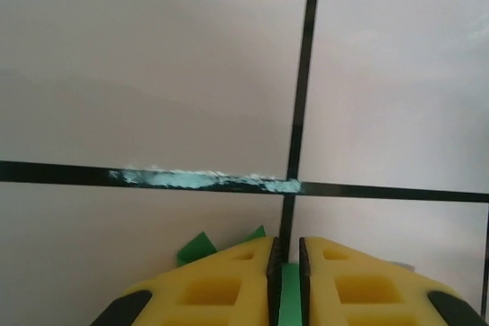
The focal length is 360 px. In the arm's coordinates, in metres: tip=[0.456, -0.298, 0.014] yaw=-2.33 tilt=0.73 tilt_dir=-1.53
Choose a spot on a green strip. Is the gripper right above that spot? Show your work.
Green strip: pixel (287, 301)
Going straight down, the gripper lands at: (280, 248)
Error right in the picture ≈ 0.003 m
Error up in the picture ≈ -0.015 m
Picture right, in the arm's axes = (cos(yaw), sin(yaw)) = (cos(-2.33), sin(-2.33)) = (-0.688, -0.725)
Picture up, in the arm's axes = (-sin(yaw), cos(yaw)) = (0.725, -0.688)
Move = error right * picture right + error up * picture up = 0.003 * (-0.688, -0.725) + (-0.015) * (0.725, -0.688) = (-0.013, 0.008) m
New position = tip + move = (0.456, -0.298) + (-0.013, 0.008) = (0.443, -0.290) m
Distance to move = sqrt((-0.013)^2 + 0.008^2) = 0.015 m
Lined up (within 0.02 m)? 0.015 < 0.02, so yes
